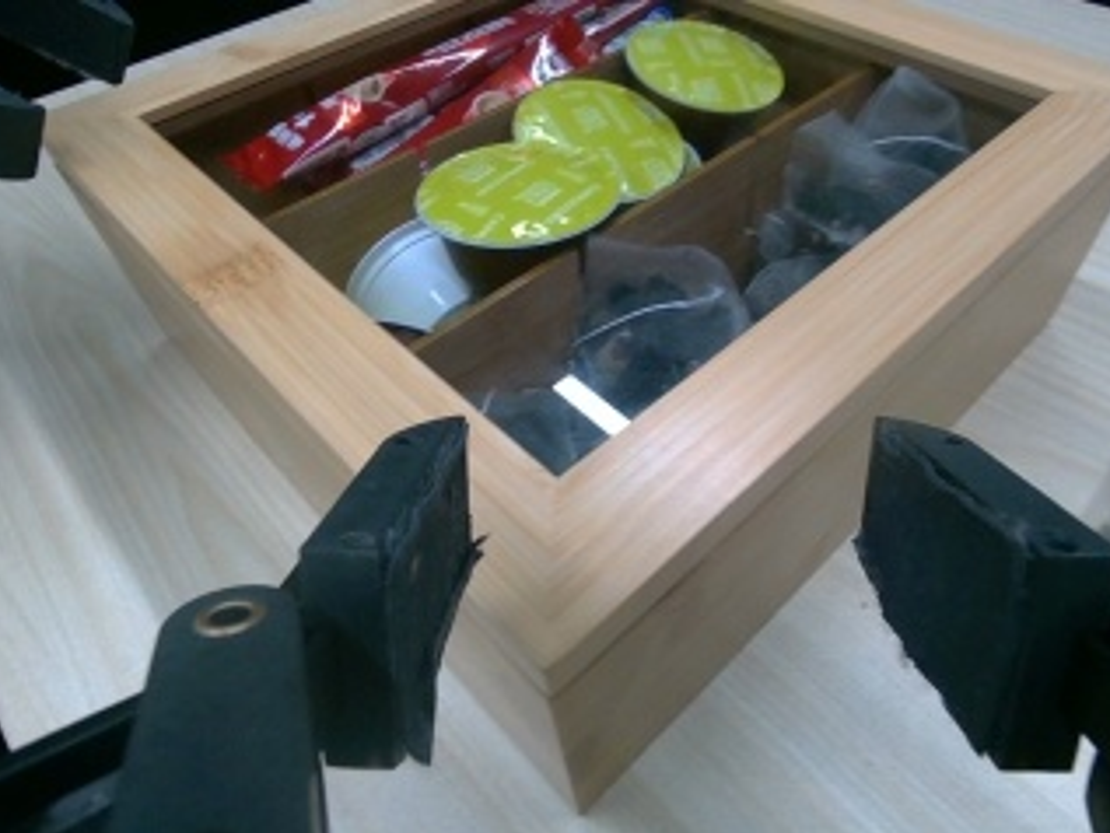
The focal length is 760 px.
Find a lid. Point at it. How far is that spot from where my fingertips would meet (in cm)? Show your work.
Where the fingertips would meet: at (661, 463), depth ≈ 11.2 cm
Lid: at (698, 61), depth ≈ 24.9 cm
Ahead = object depth − fingertip depth = 24.9 − 11.2 = 13.7 cm
Right of the fingertips ≈ 2.3 cm
Down from the fingertips ≈ -12.4 cm
Total distance = √(ahead² + right² + down²) = √(13.7² + 2.3² + (-12.4)²) = 18.6 cm
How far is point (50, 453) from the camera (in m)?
0.251
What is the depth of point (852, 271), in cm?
16.1
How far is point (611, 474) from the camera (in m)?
0.129
